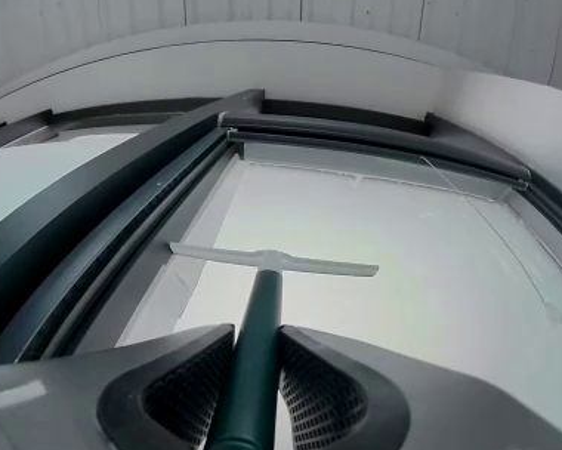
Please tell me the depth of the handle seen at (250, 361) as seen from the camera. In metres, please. 0.095 metres.
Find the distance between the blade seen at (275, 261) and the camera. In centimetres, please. 16.4 centimetres.
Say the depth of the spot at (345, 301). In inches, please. 9.2 inches.
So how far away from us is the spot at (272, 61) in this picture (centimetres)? 95.9 centimetres.
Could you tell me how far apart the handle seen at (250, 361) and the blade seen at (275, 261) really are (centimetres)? 8.0 centimetres.
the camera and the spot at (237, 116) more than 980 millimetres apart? No.
